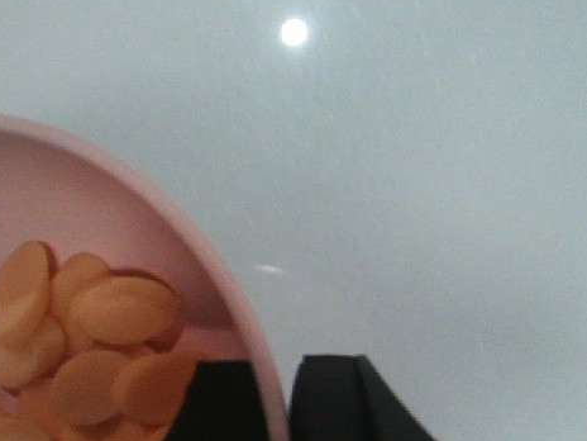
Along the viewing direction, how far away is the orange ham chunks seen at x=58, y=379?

I'd say 14.8 cm.

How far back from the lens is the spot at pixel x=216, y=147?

The depth is 23.3 cm.

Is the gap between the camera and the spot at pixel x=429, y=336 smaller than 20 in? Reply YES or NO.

YES.

